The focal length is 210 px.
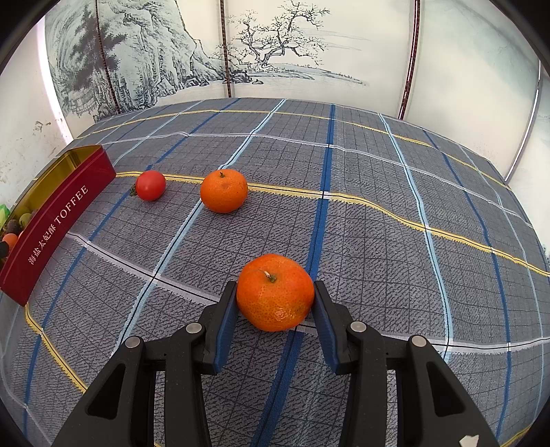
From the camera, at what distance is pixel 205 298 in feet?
0.409

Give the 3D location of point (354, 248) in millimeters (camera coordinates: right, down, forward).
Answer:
(59, 11, 146)

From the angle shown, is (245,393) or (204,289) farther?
(204,289)

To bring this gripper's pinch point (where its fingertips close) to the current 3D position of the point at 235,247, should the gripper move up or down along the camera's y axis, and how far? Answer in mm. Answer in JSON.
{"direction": "up", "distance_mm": 27}

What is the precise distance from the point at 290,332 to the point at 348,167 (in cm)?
17.9

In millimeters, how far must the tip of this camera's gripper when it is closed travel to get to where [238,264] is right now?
32

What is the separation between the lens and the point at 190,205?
7.09 inches

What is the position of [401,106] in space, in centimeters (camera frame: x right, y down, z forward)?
(33.2, -33.1, 40.2)

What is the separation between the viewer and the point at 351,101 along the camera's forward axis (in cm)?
44.7

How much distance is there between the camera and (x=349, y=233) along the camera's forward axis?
0.155 metres

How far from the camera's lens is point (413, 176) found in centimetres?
20.9

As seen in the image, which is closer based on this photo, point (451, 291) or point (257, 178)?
point (451, 291)

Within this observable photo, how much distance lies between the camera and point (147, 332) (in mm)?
107

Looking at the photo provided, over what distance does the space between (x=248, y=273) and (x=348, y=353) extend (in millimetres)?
61

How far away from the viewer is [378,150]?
0.802 feet

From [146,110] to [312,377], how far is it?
0.691m

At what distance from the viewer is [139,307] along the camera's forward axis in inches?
4.64

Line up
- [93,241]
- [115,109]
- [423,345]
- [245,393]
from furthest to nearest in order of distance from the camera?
[115,109] > [93,241] > [245,393] > [423,345]

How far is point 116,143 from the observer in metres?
0.313

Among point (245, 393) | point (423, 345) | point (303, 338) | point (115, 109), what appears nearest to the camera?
point (423, 345)

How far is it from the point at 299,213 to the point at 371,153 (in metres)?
0.153

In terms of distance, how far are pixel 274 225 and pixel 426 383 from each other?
0.462ft

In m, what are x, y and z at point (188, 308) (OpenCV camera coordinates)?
(-0.054, 0.048, 0.120)

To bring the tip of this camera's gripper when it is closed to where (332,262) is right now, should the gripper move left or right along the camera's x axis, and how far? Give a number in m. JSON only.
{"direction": "right", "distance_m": 0.039}

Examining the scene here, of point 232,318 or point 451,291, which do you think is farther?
point 451,291

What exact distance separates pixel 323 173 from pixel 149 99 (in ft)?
2.377

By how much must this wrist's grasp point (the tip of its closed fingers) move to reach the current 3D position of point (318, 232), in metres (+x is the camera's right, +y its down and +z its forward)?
(0.032, -0.037, 0.027)
